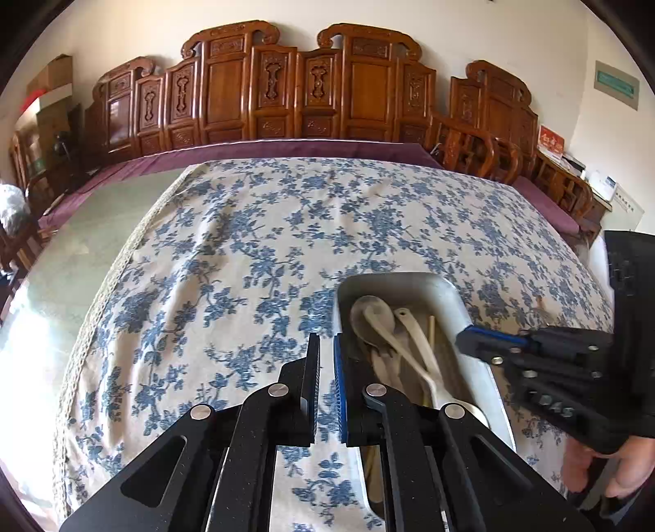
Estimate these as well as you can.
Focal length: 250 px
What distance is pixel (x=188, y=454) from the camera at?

About 4.6cm

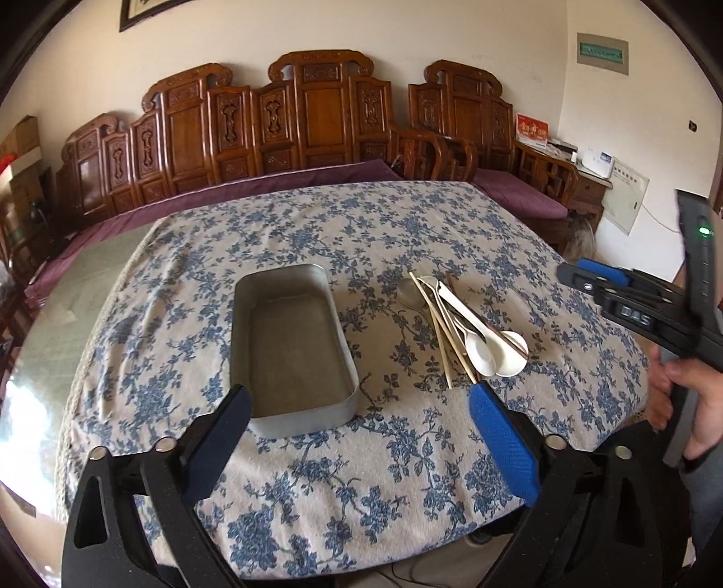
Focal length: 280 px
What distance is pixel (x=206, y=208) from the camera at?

About 65.5cm

